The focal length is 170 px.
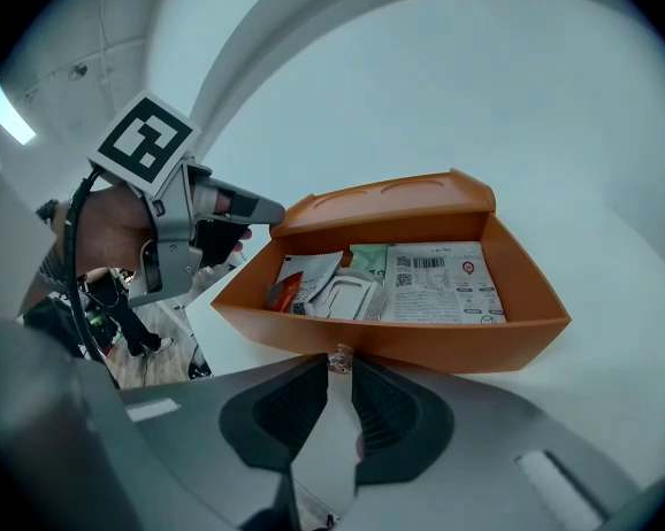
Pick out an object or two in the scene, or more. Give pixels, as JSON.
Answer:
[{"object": "small metal knob", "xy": [339, 358]}]

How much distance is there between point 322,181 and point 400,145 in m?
0.337

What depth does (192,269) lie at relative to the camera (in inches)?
4.72

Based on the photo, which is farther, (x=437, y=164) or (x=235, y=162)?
(x=235, y=162)

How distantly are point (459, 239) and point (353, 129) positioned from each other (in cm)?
51.8

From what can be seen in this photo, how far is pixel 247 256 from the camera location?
5.719 feet

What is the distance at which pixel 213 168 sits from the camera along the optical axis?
1.137m

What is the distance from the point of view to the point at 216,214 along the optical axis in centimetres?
13.1

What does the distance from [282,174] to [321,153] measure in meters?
0.267

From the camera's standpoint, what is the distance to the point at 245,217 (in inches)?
6.06

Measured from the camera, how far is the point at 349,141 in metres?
0.505

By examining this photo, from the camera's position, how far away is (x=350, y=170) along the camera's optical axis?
571 mm

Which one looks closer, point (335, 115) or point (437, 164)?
point (437, 164)

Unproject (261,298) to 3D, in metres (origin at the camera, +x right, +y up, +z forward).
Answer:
(-0.082, -0.037, 0.193)

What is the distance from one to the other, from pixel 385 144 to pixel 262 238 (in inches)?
42.98

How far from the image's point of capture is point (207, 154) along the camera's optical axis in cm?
107.0

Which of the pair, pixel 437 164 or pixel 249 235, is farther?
pixel 437 164

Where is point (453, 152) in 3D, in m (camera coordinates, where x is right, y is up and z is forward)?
(0.314, 0.304, 0.350)
